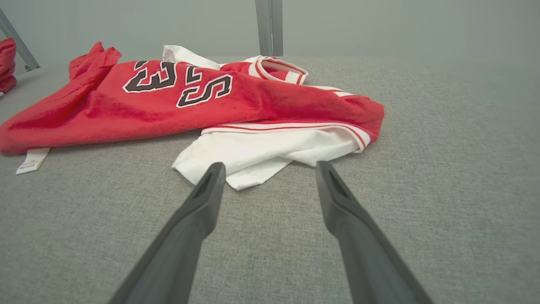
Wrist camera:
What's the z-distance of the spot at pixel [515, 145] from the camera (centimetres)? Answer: Roughly 20.9 cm.
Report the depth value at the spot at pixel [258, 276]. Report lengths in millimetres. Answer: Close to 144 mm.
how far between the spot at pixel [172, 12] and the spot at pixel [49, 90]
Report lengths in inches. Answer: Best guess: 16.1 in.
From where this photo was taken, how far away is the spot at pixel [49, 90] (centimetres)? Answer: Its depth is about 34.4 cm.
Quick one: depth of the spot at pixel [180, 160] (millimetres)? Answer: I'd estimate 197 mm.
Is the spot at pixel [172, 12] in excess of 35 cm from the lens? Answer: yes
